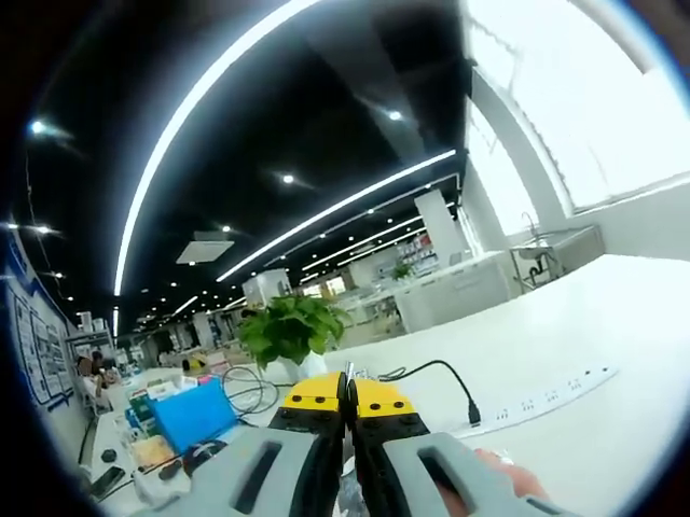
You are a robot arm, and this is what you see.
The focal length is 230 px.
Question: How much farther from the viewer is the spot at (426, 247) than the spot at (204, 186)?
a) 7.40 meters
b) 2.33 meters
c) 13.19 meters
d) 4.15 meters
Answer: b

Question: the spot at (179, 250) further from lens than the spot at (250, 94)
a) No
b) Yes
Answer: b

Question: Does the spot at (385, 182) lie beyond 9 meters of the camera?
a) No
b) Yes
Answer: a

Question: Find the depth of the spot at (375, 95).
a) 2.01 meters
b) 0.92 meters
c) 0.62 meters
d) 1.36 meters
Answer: a

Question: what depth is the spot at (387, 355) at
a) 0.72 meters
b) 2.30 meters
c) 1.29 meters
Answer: a

